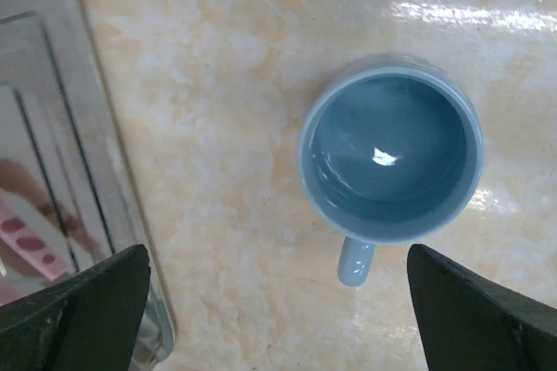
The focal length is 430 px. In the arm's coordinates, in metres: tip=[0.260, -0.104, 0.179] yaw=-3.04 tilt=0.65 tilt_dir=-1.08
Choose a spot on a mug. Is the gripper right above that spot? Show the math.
Mug: at (390, 139)
Where the gripper would land: (329, 183)
Gap right in the image ~ 0.030 m
Gap up in the image ~ 0.017 m
Image right, in the arm's axes = (cos(yaw), sin(yaw)) = (cos(-3.04), sin(-3.04)) = (-0.995, -0.101)
Image up, in the arm's axes = (-sin(yaw), cos(yaw)) = (0.101, -0.995)
Move = gap right * image right + gap up * image up = 0.030 * (-0.995, -0.101) + 0.017 * (0.101, -0.995) = (-0.028, -0.020) m
New position = tip + move = (0.260, -0.104) + (-0.028, -0.020) = (0.232, -0.124) m
Length of the move = sqrt((-0.028)**2 + (-0.020)**2) = 0.034 m
Lined up (within 0.02 m)? 0.034 >= 0.02, so no
